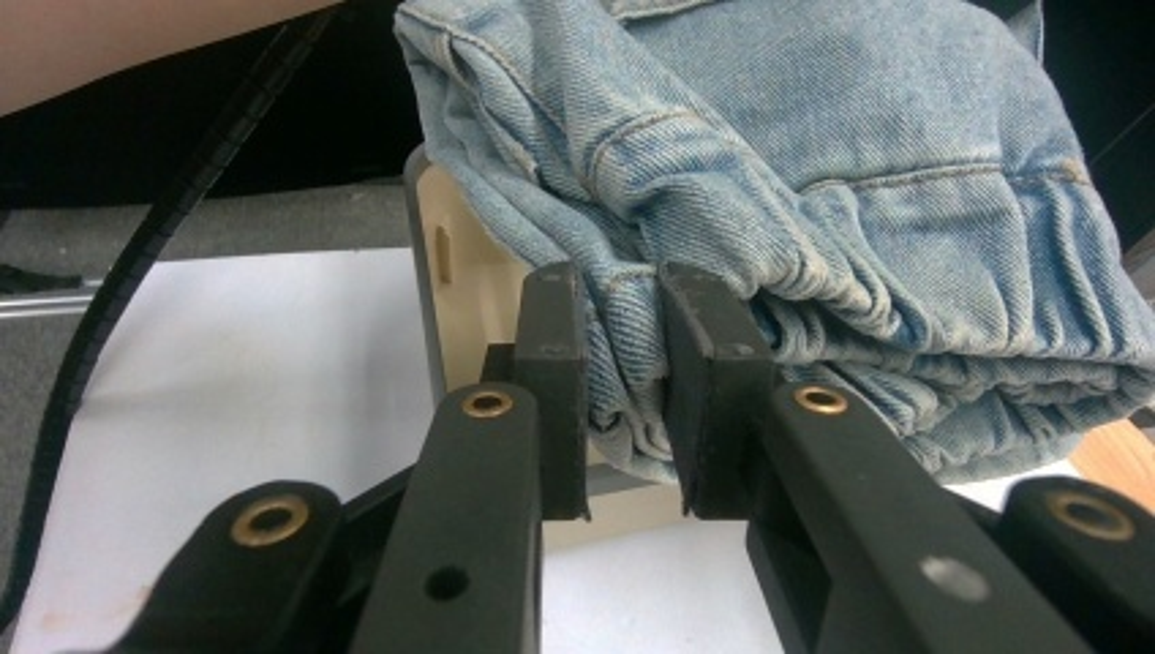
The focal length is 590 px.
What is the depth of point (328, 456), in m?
0.27
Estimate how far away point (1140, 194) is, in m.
1.07
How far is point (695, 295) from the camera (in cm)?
9.6
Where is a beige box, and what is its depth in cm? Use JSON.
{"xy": [469, 292], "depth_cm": 32.6}
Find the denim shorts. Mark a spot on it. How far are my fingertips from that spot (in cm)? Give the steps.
Where the fingertips would meet: pixel (623, 361), depth ≈ 11.2 cm
Denim shorts: pixel (843, 175), depth ≈ 13.2 cm
Ahead = object depth − fingertip depth = 13.2 − 11.2 = 2.0 cm
Right of the fingertips ≈ 5.1 cm
Down from the fingertips ≈ -4.0 cm
Straight-line distance = √(ahead² + right² + down²) = √(2.0² + 5.1² + (-4.0)²) = 6.8 cm
